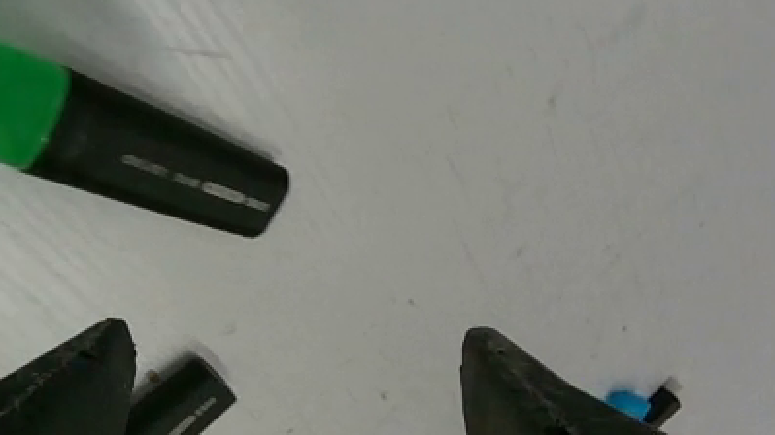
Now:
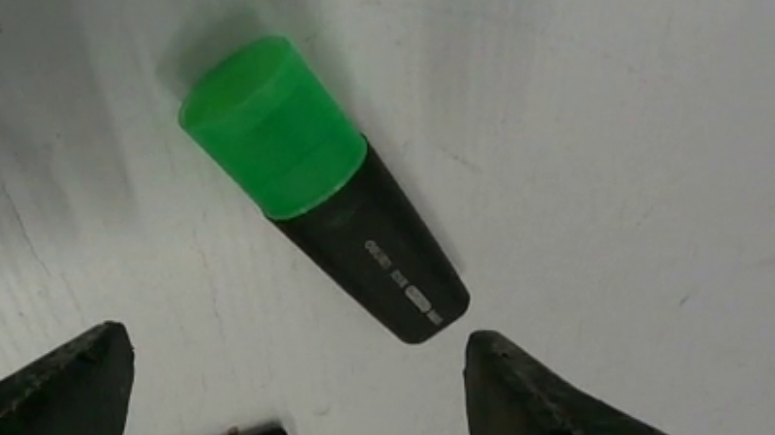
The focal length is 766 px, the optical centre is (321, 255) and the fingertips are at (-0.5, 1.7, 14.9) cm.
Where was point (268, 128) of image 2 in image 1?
out of view
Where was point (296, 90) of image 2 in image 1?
out of view
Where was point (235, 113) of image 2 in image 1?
out of view
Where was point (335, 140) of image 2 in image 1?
[25, 79]
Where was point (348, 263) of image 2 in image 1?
[128, 183]
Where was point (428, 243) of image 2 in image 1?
[203, 137]
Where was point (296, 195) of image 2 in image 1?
[20, 139]
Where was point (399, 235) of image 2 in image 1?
[159, 141]
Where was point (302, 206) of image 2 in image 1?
[33, 148]
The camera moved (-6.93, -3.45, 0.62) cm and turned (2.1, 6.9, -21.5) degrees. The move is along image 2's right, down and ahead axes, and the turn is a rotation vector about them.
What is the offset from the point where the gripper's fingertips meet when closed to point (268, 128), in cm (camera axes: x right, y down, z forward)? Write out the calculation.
Same point in image 1: out of view, so can't triangulate
Estimated depth ≈ 14.4 cm
Right of the camera = (x - centre x) · depth / focal length = (268 - 321) · 14.4 / 766 = -1.0 cm
Down from the camera = (y - centre y) · depth / focal length = (128 - 255) · 14.4 / 766 = -2.4 cm
From the fingertips = (right, down, depth) - fingertips = (-1.0, -2.4, 14.4) - (-0.5, 1.7, 14.9) = (-0.5, -4.1, -0.5) cm
Would the fingertips close on that exact spot? no
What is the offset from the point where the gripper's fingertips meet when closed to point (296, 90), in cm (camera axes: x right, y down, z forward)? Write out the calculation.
Same point in image 1: out of view, so can't triangulate
Estimated depth ≈ 14.3 cm
Right of the camera = (x - centre x) · depth / focal length = (296 - 321) · 14.3 / 766 = -0.5 cm
Down from the camera = (y - centre y) · depth / focal length = (90 - 255) · 14.3 / 766 = -3.1 cm
From the fingertips = (right, down, depth) - fingertips = (-0.5, -3.1, 14.3) - (-0.5, 1.7, 14.9) = (0.0, -4.8, -0.6) cm
Would the fingertips close on that exact spot? no
